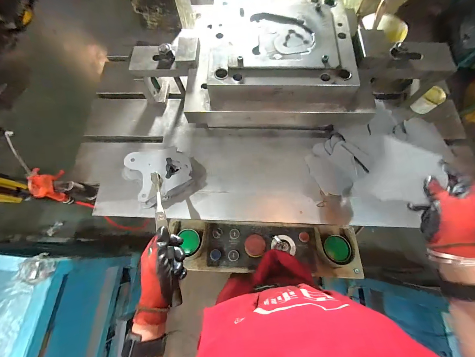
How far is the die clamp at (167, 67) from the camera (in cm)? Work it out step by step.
Edges: (128, 67), (197, 67)
Real size ≈ 19.1 cm
Size in the image = 197 − 128 = 69 px
Focal length ≈ 200 px
Depth = focal length × real size / size in the image = 200 × 19.1 / 69 = 55.4 cm
